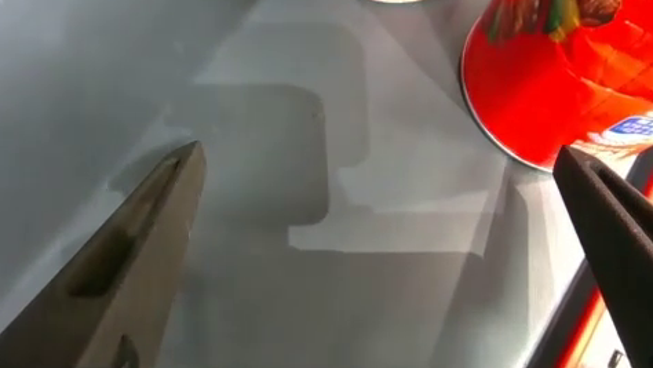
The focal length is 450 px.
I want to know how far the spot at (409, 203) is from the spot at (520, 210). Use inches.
1.3 in
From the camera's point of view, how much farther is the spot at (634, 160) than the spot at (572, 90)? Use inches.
1.4 in
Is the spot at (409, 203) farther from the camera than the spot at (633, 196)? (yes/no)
yes
